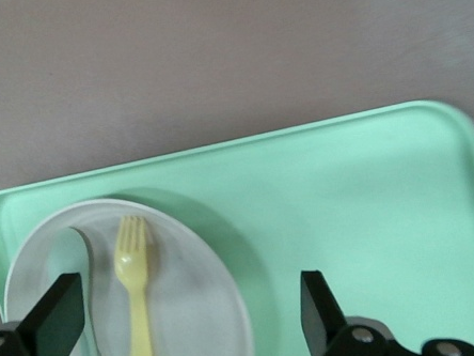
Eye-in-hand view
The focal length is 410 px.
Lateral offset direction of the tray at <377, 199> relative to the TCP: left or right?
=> Right.
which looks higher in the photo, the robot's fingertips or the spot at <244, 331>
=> The robot's fingertips.
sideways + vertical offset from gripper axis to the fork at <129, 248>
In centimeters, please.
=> Left by 5.5 cm / down by 4.4 cm.
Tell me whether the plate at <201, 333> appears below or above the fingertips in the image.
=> Below.
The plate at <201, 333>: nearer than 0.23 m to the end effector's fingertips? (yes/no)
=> Yes.
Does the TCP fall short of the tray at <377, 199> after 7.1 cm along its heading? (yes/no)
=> Yes.
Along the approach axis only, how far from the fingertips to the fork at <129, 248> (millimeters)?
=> 141 mm.
